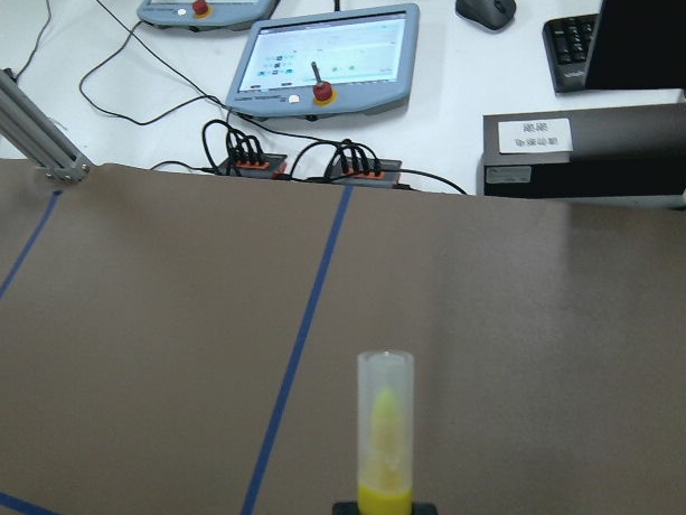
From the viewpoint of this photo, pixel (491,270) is 50.2 centimetres away.
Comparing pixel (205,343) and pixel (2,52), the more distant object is pixel (2,52).
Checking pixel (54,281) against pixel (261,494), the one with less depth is pixel (261,494).
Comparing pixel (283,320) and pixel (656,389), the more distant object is pixel (283,320).
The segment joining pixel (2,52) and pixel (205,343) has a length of 101.5 centimetres.
